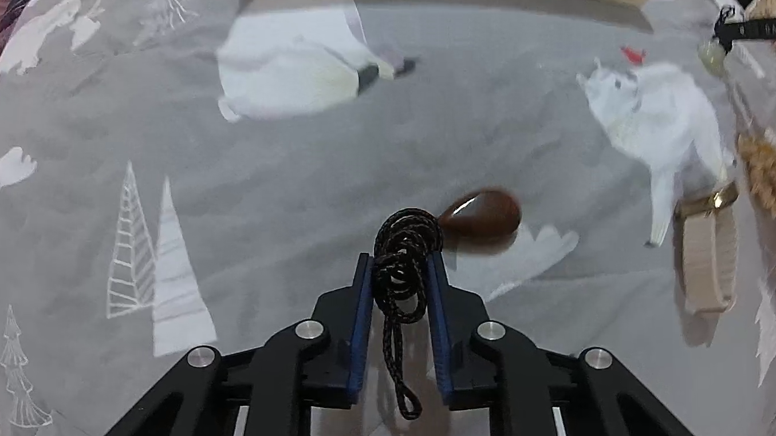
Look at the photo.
Range to the brown pendant near x=485, y=213?
147 millimetres

Find the true width of the brown pendant near x=485, y=213.
22 millimetres

